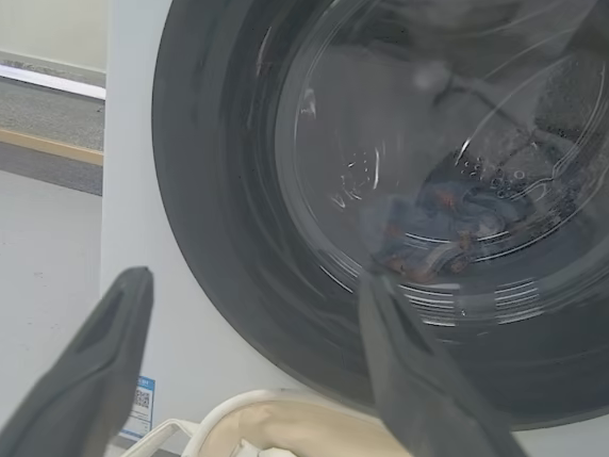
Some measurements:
Checking the spot at pixel x=265, y=247 against the spot at pixel x=167, y=37, the farther from the camera turns out to be the spot at pixel x=265, y=247.
Between the spot at pixel x=44, y=344 and the spot at pixel x=203, y=379, the one that comes first in depth is the spot at pixel x=203, y=379.
The picture puts the spot at pixel x=595, y=451 at a depth of 47.1 centimetres.
The spot at pixel x=218, y=215 lies at roughly 39.6 centimetres from the camera.
The spot at pixel x=482, y=297 lies at roughly 41.7 centimetres from the camera.
The distance separating the spot at pixel x=218, y=215 and the spot at pixel x=44, y=344 is roughly 49.8 centimetres.
A string stretched from the spot at pixel x=167, y=37 to the spot at pixel x=482, y=297 would measure 30.1 centimetres.
